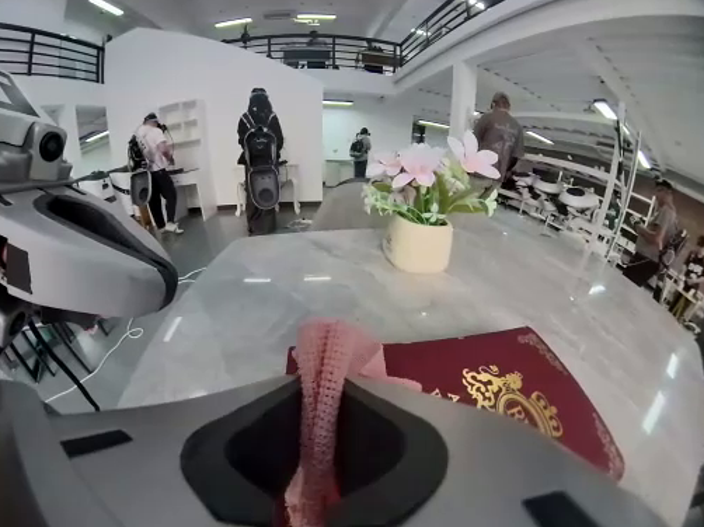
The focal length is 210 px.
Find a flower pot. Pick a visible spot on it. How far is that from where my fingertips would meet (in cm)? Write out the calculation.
Where the fingertips would meet: at (309, 369), depth ≈ 10.7 cm
Flower pot: at (413, 248), depth ≈ 30.5 cm
Ahead = object depth − fingertip depth = 30.5 − 10.7 = 19.8 cm
Right of the fingertips ≈ 14.4 cm
Down from the fingertips ≈ -8.5 cm
Distance = √(ahead² + right² + down²) = √(19.8² + 14.4² + (-8.5)²) = 25.9 cm
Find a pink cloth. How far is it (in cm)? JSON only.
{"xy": [335, 351], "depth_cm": 9.0}
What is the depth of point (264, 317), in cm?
23.5
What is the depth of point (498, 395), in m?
0.102
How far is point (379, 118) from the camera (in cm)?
406.2
